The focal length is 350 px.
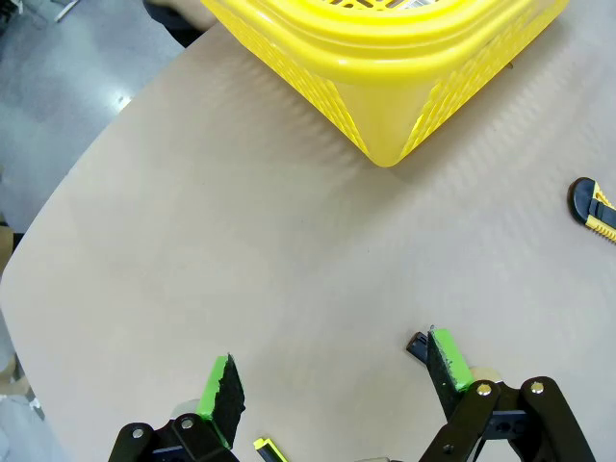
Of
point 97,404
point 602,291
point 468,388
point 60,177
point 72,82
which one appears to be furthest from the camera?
point 72,82

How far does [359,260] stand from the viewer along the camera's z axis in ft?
0.801

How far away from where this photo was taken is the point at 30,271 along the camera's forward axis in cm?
31.5

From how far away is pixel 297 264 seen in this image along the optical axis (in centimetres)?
25.3

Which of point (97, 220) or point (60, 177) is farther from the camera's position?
point (60, 177)

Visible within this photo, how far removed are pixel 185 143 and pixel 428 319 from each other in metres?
0.244

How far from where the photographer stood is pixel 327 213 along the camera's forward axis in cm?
25.4

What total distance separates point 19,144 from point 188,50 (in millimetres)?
2206

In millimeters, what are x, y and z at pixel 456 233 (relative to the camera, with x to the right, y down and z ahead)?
(107, 0, 233)

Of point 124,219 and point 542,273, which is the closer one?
point 542,273

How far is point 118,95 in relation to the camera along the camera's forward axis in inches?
58.31

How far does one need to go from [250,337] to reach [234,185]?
4.69 inches

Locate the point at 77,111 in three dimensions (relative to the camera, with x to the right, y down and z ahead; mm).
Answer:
(-1251, -671, 1538)

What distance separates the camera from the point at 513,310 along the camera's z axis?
0.711ft

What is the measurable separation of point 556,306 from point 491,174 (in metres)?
0.113

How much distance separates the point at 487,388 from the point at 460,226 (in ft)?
0.554

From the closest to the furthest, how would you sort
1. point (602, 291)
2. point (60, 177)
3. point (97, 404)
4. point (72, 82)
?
1. point (602, 291)
2. point (97, 404)
3. point (60, 177)
4. point (72, 82)

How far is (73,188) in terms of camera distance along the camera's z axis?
12.33 inches

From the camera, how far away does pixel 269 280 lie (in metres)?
0.255

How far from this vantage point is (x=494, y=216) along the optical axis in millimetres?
229

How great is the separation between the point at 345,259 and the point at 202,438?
17.9 centimetres

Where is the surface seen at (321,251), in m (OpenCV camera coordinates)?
(0.011, 0.013, 0.250)

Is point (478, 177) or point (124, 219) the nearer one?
point (478, 177)
